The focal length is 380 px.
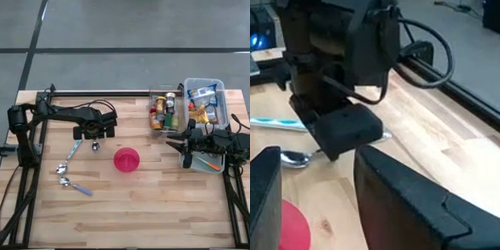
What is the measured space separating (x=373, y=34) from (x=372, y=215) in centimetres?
24.6

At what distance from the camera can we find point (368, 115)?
0.391m

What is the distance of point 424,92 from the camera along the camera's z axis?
2.195 feet

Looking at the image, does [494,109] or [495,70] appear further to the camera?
[495,70]

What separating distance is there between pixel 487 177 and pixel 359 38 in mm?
253

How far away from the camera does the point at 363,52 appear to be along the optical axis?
32.0 cm

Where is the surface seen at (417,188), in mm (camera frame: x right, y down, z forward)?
(8, 13, 82)

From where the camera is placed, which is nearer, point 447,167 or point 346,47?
point 346,47

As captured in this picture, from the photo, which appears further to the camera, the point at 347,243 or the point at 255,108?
the point at 255,108

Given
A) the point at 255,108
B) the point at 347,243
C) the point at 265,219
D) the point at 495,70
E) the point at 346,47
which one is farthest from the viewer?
the point at 495,70

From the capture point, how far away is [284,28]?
0.377m

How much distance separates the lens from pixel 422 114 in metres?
0.605

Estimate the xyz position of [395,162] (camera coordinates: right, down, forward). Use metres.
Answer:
(0.004, 0.009, 0.097)

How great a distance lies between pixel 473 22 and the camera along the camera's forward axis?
13.128 ft

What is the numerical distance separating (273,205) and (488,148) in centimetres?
48.0

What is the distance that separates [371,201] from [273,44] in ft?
7.728

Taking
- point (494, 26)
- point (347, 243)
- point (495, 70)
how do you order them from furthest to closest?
point (494, 26)
point (495, 70)
point (347, 243)

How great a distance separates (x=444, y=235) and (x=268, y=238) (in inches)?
1.40

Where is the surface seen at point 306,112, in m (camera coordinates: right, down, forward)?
(-0.080, -0.015, 0.445)

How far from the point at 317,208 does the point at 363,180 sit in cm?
33.0

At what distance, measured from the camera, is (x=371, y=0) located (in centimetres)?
30.8

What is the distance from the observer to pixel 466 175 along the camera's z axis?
19.01 inches

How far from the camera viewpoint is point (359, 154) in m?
0.103
